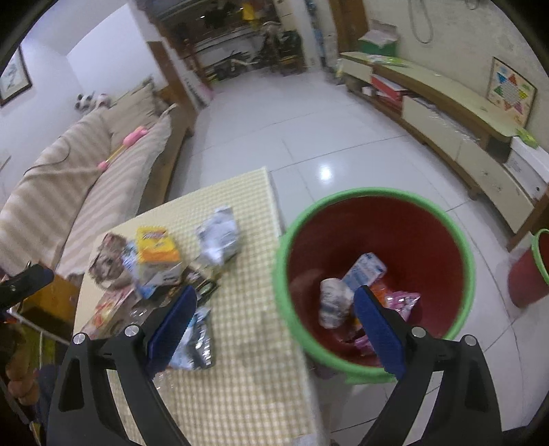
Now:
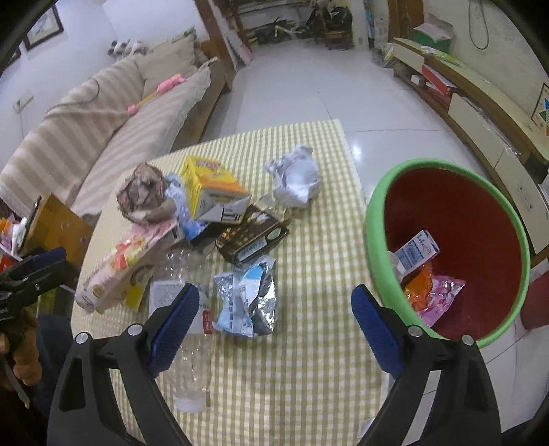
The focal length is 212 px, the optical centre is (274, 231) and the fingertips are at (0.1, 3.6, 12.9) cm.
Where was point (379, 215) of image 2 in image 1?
[281, 265]
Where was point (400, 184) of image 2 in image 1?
[313, 225]
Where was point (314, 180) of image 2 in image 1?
[232, 239]
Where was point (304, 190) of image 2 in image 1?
[219, 252]
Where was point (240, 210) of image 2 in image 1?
[176, 274]
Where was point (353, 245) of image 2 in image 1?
[270, 291]
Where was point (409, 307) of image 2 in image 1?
[313, 342]
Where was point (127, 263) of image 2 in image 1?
[103, 321]
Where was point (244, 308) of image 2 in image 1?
[186, 350]
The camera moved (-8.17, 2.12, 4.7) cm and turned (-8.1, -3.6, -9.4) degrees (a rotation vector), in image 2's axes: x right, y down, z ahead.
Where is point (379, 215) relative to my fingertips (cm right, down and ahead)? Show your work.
Match in image 1: (281, 265)
Lens distortion: too large to triangulate
Estimated depth ≈ 18.5 cm
Right of the camera ≈ 10.0 cm
Down from the camera ≈ -1.6 cm
From the fingertips = (right, down, depth) - fingertips = (10.0, -1.6, 18.5) - (0.1, 3.6, 12.9) = (9.9, -5.2, 5.6) cm
Would closing now pinch that exact spot? no
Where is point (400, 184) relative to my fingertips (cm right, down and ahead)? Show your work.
Match in image 1: (313, 225)
Lens distortion: too large to triangulate
Estimated depth ≈ 22.1 cm
Right of the camera ≈ 15.3 cm
Down from the camera ≈ -5.8 cm
From the fingertips = (right, down, depth) - fingertips = (15.3, -5.8, 22.1) - (0.1, 3.6, 12.9) = (15.2, -9.4, 9.2) cm
Would closing now pinch that exact spot? no
